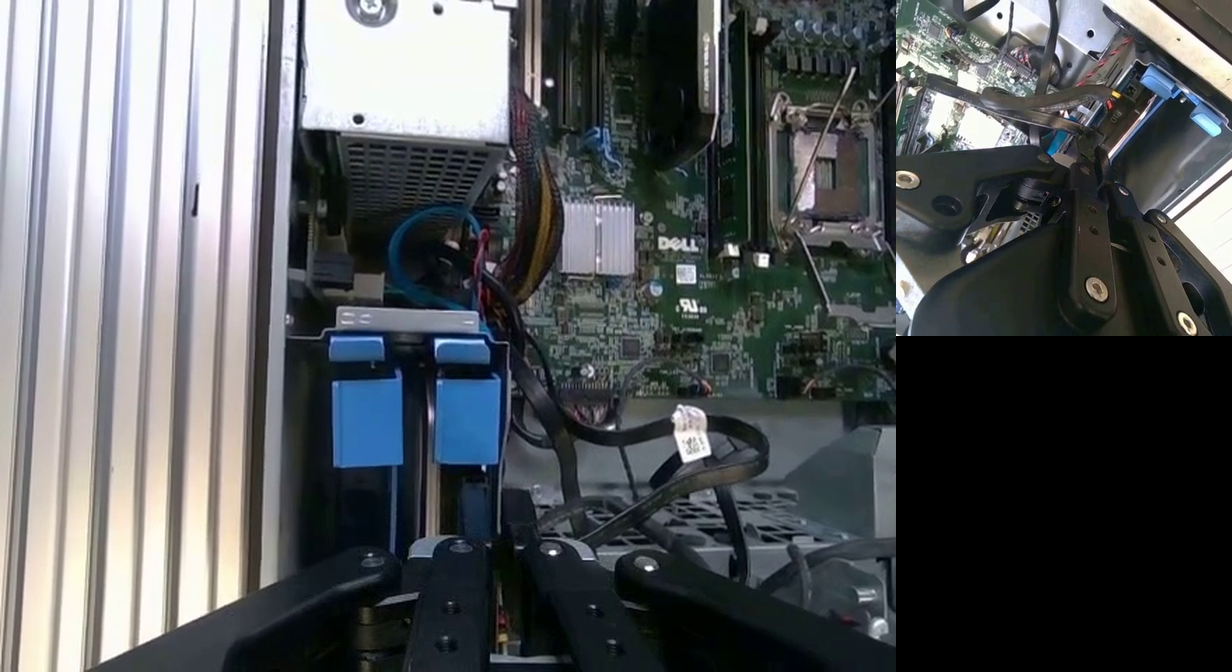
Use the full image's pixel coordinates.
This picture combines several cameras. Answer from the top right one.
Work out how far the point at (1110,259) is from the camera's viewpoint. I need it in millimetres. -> 75 mm
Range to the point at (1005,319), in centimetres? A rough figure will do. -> 6 cm
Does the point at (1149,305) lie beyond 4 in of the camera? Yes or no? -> No
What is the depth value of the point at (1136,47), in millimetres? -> 155 mm
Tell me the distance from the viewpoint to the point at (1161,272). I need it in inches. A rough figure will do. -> 3 in
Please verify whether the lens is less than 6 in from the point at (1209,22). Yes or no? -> Yes
